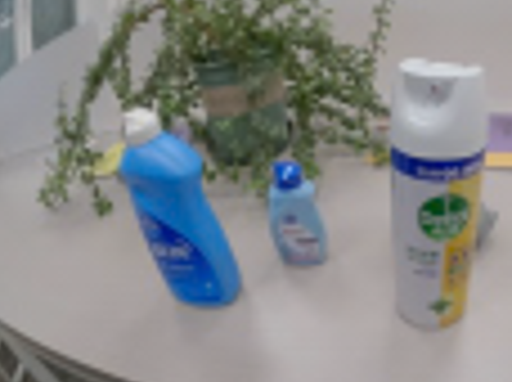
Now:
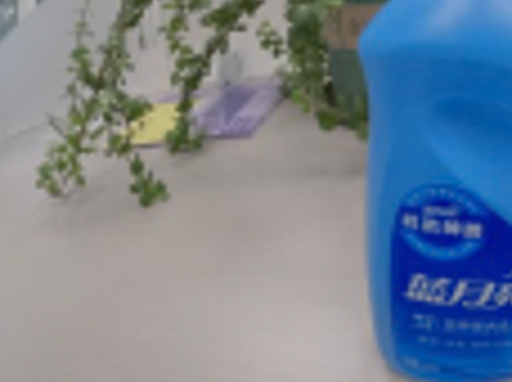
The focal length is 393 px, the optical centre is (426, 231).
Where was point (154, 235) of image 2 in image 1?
[102, 233]
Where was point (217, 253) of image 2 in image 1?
[127, 242]
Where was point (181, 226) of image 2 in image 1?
[115, 228]
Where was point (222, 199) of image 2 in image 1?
hidden
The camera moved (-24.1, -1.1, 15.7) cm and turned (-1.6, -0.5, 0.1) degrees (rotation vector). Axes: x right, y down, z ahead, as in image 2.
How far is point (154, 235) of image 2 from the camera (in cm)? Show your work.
Same point in image 1: (102, 233)
Lens distortion: too large to triangulate
Depth by eye ~ 26.4 cm
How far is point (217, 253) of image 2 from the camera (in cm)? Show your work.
Same point in image 1: (127, 242)
Lens distortion: too large to triangulate
Depth by eye ~ 25.1 cm
